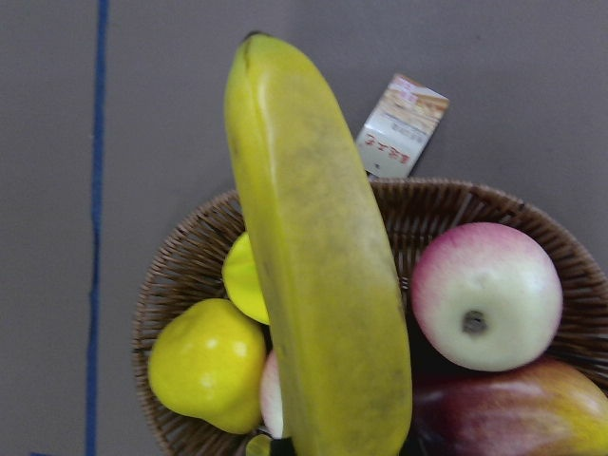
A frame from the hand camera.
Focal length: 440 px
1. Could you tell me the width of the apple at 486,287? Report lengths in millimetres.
78
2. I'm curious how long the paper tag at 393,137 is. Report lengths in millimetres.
72
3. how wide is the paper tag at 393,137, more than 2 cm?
yes
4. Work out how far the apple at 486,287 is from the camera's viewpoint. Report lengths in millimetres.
225
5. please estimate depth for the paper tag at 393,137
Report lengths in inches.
12
